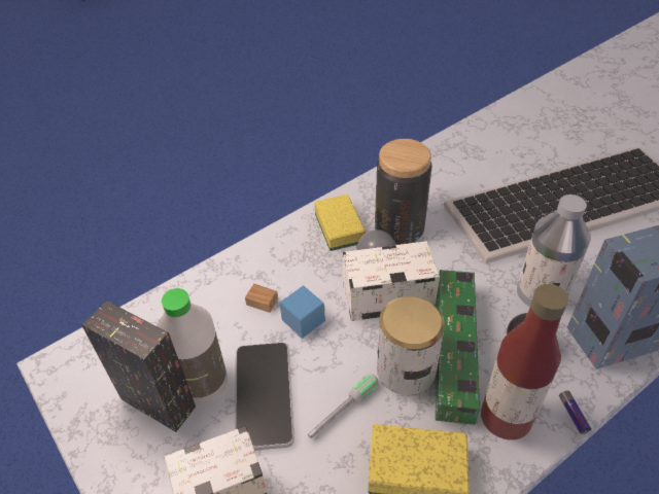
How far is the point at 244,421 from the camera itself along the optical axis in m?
0.757

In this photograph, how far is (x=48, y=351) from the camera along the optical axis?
0.840m

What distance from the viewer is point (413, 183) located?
86.1 centimetres

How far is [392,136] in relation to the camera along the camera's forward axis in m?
2.594

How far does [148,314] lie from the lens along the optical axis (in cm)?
87.9

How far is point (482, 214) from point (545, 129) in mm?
273

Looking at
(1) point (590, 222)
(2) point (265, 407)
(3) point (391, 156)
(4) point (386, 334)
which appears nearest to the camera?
(4) point (386, 334)

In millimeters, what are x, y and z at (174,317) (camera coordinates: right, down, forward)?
(-168, 77, 683)

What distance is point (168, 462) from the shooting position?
2.073ft

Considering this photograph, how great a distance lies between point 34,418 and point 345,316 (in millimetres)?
1306

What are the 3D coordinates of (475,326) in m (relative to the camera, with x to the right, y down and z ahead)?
(0.183, 0.100, 0.805)

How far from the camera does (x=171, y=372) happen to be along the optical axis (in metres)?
0.696

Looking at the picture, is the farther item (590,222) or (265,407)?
(590,222)

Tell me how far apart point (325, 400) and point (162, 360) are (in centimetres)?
21.8

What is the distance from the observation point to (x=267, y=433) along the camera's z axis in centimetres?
74.6

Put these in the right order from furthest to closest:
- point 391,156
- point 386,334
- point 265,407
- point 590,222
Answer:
point 590,222
point 391,156
point 265,407
point 386,334

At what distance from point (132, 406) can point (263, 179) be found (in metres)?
1.719

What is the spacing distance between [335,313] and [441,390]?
19.2 cm

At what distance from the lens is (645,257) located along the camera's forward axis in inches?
27.64

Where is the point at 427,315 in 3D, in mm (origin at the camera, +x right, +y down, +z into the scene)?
(112, 78, 732)

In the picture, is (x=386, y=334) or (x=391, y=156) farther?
(x=391, y=156)

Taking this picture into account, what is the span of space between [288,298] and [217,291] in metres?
0.125
